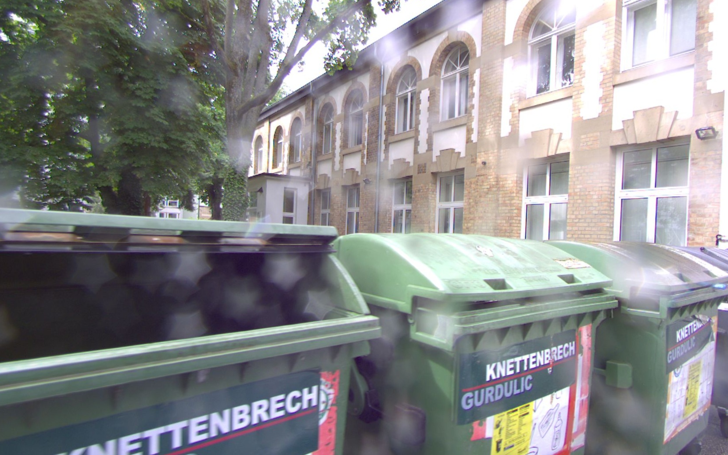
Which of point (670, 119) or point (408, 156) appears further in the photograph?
point (408, 156)

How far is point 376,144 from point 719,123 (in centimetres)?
927

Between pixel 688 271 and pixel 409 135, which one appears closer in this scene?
pixel 688 271

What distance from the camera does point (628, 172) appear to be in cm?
900

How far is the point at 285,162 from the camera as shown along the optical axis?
21.0 metres

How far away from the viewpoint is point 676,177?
781cm

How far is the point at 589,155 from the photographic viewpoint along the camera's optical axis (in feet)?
29.1

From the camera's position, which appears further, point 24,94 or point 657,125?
point 24,94

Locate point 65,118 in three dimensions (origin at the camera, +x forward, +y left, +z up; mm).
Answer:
(14184, 10011, 3495)

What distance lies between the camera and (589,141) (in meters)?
8.85

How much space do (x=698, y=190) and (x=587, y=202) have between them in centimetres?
183

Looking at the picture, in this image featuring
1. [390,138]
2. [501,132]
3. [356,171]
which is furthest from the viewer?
[356,171]

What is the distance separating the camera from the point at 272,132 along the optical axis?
74.6 feet

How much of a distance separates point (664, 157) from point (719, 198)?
5.50 ft

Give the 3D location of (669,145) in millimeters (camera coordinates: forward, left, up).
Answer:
(8327, -5703, 1484)

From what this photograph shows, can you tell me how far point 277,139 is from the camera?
23.0 metres

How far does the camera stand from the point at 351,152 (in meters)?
16.3

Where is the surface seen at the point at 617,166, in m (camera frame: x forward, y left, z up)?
(8.69, -4.97, 1.14)

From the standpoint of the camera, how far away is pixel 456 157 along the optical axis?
11.8 m

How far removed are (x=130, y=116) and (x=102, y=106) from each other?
1.29m

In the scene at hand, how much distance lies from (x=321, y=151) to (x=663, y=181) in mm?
12531

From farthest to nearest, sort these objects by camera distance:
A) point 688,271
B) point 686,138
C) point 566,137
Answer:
point 566,137, point 686,138, point 688,271

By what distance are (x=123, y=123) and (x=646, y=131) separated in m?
12.7
